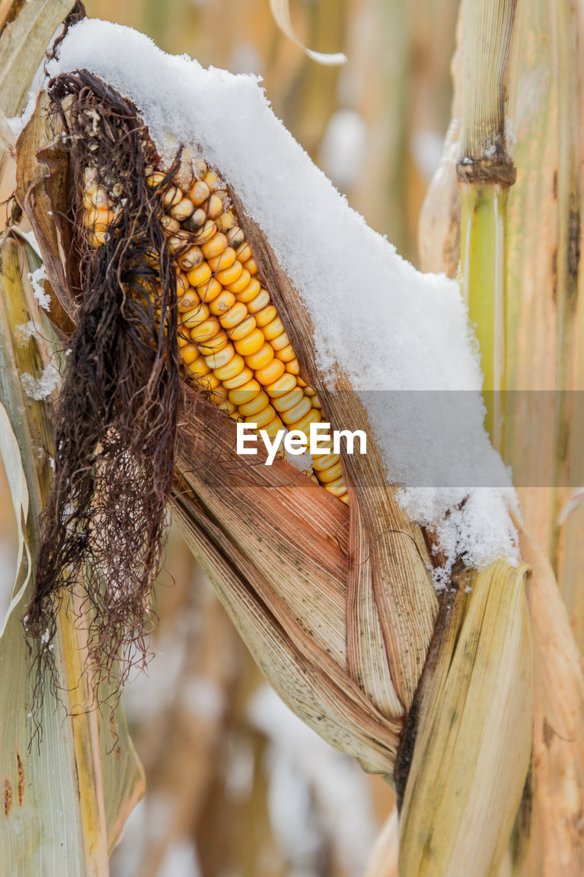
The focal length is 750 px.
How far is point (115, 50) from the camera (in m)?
0.197
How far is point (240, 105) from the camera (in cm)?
20.7
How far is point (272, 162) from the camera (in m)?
0.213
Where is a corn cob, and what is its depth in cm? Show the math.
Position in the image: (225, 312)
Opposite edges: (149, 177), (344, 501)
Apparent span = sqrt((344 - 149)^2 + (501 - 177)^2) = 378 px
True span: about 10.6 cm
Depth = focal length * true span / apparent span = 750 * 10.6 / 378 = 21.0 cm
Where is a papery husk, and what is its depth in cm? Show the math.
Position in the image: (280, 569)
Opposite edges: (33, 121), (411, 700)
Apparent span = sqrt((411 - 33)^2 + (700 - 121)^2) = 691 px
True span: about 21.6 cm
Depth = focal length * true span / apparent span = 750 * 21.6 / 691 = 23.4 cm
